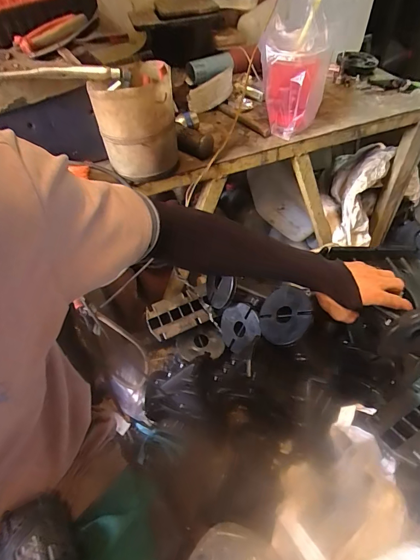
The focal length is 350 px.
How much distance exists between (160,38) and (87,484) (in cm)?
94.8

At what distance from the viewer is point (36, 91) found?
548mm

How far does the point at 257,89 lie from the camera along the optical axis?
84.5 centimetres

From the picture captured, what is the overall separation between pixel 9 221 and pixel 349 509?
64.2 centimetres

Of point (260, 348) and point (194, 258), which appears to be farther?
point (260, 348)

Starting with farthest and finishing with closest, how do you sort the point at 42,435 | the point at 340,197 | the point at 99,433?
the point at 340,197, the point at 99,433, the point at 42,435

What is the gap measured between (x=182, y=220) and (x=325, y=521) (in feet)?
1.74

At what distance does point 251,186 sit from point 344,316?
54.4 centimetres

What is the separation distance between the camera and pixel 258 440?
2.426 feet

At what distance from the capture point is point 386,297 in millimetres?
497

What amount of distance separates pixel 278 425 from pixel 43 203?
2.189ft

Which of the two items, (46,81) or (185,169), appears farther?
(185,169)

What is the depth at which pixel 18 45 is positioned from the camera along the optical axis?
576 millimetres

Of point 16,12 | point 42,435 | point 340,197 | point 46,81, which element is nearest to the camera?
point 42,435

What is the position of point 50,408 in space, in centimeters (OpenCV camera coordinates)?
(-17.3, 14.0, 38.2)

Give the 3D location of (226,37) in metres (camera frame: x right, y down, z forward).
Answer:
(0.044, -0.666, 0.963)

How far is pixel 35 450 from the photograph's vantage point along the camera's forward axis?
1.236 ft

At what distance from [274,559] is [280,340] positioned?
0.37 metres

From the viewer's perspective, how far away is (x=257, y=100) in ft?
2.75

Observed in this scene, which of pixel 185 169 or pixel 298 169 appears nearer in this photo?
pixel 185 169

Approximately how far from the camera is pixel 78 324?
869 mm

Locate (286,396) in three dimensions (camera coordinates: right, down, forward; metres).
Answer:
(0.149, 0.225, 0.678)

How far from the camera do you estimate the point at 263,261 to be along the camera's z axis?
492 mm
